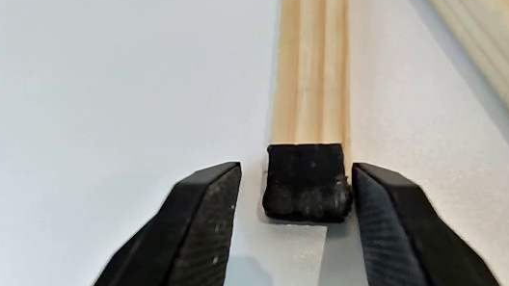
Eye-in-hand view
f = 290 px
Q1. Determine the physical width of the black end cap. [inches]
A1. I'd put it at 1.0 inches.

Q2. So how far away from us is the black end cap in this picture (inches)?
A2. Looks like 3.6 inches.

